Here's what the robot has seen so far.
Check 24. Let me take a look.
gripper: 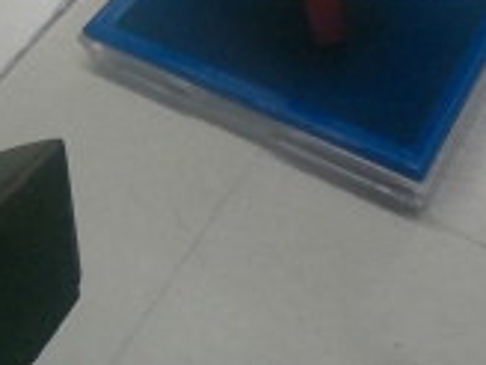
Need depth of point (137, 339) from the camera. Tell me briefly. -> I'd estimate 7.6 inches.
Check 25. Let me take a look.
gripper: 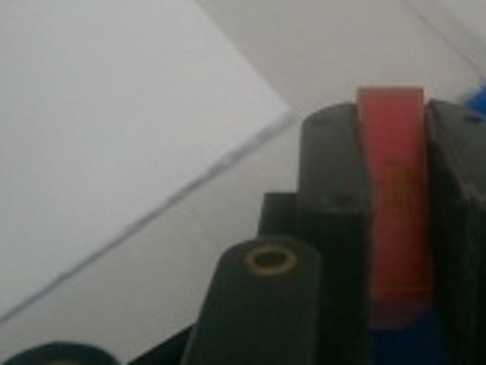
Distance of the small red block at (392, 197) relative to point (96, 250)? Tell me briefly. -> My estimate is 4.2 inches.
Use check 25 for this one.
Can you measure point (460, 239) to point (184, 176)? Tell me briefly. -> I'd say 4.6 inches.
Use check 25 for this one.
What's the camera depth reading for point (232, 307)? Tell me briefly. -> About 2.6 inches from the camera.
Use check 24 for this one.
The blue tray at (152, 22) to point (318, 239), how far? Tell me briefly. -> It comes to 3.8 inches.
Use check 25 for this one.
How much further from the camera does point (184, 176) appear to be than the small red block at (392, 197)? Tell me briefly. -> Something like 3.6 inches.
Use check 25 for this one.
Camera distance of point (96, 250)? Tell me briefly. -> Roughly 7.2 inches from the viewpoint.
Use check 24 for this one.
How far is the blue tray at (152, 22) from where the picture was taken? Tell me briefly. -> Its depth is about 9.0 inches.
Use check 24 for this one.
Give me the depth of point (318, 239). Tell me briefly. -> Point (318, 239) sits about 7.5 inches away.
